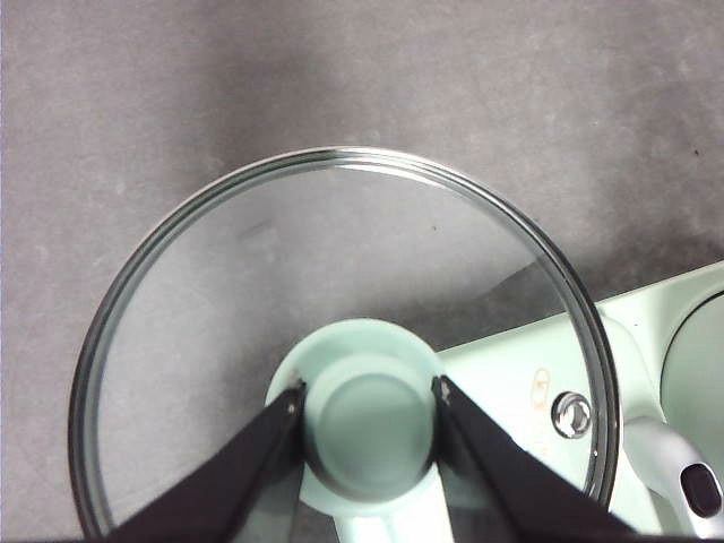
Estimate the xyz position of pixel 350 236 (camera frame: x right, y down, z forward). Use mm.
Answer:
(-15, -25, 372)

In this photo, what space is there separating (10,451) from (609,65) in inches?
20.22

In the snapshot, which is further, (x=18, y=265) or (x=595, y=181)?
(x=595, y=181)

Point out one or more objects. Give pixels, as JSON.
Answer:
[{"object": "glass lid", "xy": [339, 327]}]

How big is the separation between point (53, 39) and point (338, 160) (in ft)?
1.093

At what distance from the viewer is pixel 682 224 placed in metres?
0.401

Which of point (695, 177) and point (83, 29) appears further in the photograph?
point (695, 177)

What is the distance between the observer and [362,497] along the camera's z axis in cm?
10.1

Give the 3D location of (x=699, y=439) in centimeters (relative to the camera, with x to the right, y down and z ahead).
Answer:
(18.3, 9.3, 28.6)

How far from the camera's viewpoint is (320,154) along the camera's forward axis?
156 millimetres

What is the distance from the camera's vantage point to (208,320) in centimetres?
35.1

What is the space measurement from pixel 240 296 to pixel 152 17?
0.718ft

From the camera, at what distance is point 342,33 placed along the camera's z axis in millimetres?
396

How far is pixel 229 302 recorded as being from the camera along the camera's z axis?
1.161ft

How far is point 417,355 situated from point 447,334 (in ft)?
0.845

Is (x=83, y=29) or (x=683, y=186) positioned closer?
(x=83, y=29)

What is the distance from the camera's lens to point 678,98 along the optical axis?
41.9 cm

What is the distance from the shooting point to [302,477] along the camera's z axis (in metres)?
0.112
